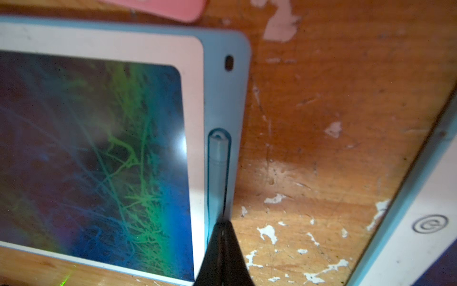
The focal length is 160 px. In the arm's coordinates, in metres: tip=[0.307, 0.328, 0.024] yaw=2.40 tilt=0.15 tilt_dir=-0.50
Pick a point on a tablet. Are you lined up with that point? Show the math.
Tablet: at (111, 114)
Where the gripper would land: (227, 221)
Offset right in the image ≈ -0.052 m
Offset up in the image ≈ 0.065 m
Image right, in the arm's axes = (cos(yaw), sin(yaw)) = (cos(2.40), sin(2.40)) = (-0.737, 0.675)
Image up, in the arm's axes = (-sin(yaw), cos(yaw)) = (-0.675, -0.737)
Move = offset right * image right + offset up * image up = -0.052 * (-0.737, 0.675) + 0.065 * (-0.675, -0.737) = (-0.006, -0.083) m
Goal = tip + move = (0.307, 0.328) + (-0.006, -0.083) = (0.301, 0.245) m
Length of the move = sqrt((-0.006)^2 + (-0.083)^2) = 0.083 m
Lined up (within 0.02 m)? 0.083 >= 0.02, so no
